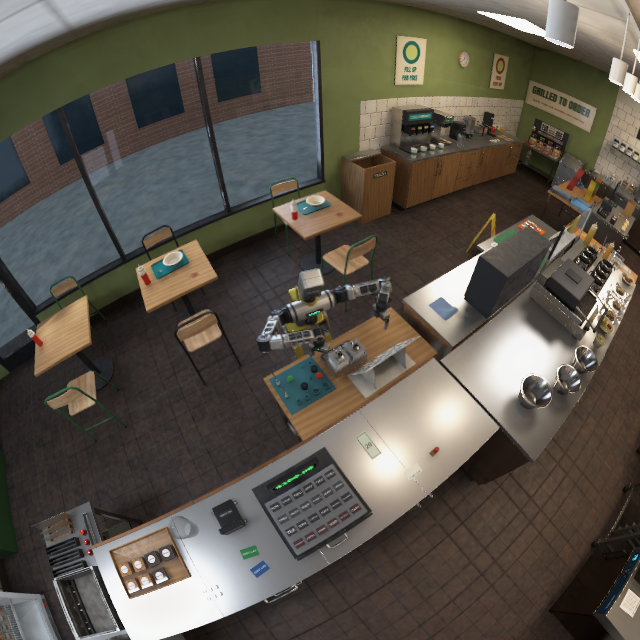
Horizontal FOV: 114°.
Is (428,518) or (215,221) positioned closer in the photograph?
(428,518)

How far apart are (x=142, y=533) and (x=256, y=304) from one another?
8.491ft

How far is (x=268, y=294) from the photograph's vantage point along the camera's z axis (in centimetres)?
356.9

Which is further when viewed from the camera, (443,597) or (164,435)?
(164,435)

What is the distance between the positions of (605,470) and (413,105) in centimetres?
520.1

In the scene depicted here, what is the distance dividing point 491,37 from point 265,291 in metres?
5.941

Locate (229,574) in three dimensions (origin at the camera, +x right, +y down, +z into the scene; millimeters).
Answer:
(-439, 1234, 1168)

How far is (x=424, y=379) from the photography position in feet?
6.017

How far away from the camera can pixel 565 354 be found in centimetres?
186.7

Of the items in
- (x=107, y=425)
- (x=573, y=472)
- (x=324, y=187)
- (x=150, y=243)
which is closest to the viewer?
(x=573, y=472)

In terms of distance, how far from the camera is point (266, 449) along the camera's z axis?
2466 millimetres

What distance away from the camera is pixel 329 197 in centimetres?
346.4

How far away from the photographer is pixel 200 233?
3.635 m

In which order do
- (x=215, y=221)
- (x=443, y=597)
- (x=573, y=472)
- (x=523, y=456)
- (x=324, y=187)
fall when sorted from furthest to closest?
(x=324, y=187), (x=215, y=221), (x=573, y=472), (x=443, y=597), (x=523, y=456)

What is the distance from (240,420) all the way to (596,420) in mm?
3578

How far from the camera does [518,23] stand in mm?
1984

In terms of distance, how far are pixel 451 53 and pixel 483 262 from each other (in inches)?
166.77

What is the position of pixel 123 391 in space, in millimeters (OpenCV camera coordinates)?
(-2012, 732, 2804)

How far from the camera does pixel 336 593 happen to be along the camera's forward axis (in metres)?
1.712

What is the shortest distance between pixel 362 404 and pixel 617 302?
269.5cm

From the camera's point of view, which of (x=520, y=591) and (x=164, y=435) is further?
(x=164, y=435)

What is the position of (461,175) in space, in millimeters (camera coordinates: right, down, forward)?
(2384, -2434, 4666)

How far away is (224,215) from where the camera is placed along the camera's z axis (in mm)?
3633
